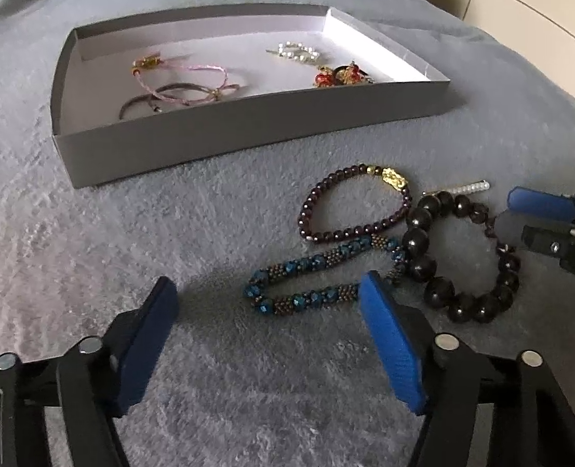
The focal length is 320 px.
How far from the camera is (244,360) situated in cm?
11.1

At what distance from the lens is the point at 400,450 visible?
0.313 ft

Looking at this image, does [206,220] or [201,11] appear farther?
[201,11]

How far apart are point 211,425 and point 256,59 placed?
0.273m

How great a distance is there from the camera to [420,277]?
139mm

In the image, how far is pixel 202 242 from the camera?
139 mm

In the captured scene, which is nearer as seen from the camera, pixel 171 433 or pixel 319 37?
pixel 171 433

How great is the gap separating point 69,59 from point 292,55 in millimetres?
199

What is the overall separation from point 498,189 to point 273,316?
19.5cm

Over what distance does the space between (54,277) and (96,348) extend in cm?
7.0

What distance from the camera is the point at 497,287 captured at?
14.0 cm

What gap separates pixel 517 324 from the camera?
13.5 centimetres

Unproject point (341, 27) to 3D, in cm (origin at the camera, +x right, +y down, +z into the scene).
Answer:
(6.5, -23.3, 30.8)

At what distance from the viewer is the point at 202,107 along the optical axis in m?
0.138

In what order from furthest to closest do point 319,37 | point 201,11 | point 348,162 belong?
point 319,37 → point 201,11 → point 348,162

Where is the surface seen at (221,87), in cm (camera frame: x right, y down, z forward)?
(-4.8, -10.7, 21.4)

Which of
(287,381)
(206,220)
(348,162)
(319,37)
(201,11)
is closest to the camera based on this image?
(287,381)

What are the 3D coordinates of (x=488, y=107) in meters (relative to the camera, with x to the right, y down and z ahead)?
(0.240, -0.140, 0.300)

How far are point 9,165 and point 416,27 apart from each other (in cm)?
67.1

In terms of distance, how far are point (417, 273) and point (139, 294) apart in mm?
121

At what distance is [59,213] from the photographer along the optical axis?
13.1 centimetres

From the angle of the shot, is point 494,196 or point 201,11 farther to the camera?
point 201,11

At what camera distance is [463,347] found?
7.2 cm
